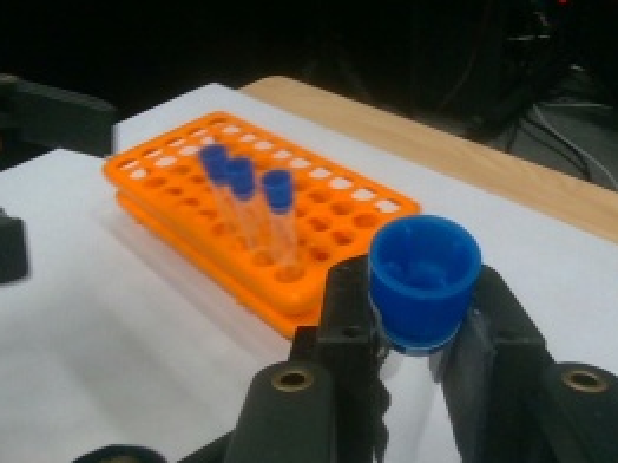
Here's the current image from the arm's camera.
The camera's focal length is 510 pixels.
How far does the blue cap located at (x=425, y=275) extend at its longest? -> I'd guess 2.3 cm.
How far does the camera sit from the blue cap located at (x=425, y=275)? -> Depth: 8.6 cm.
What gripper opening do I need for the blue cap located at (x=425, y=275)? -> 1.6 cm
